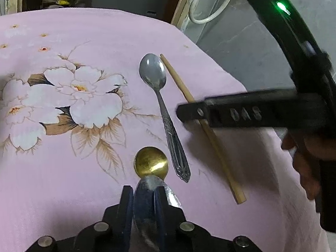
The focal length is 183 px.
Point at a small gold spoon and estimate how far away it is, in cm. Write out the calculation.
Location: (151, 162)
Edges: (134, 161), (168, 164)
Span in pixels = sqrt((168 - 134)^2 + (164 - 161)^2) = 34 px
Real span: about 2.7 cm
Distance = focal length * real span / span in pixels = 183 * 2.7 / 34 = 14.5 cm
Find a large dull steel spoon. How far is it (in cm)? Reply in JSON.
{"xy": [147, 184], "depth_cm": 12.1}
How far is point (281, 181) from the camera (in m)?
0.179
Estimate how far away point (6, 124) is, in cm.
12.7
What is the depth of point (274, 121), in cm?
8.6
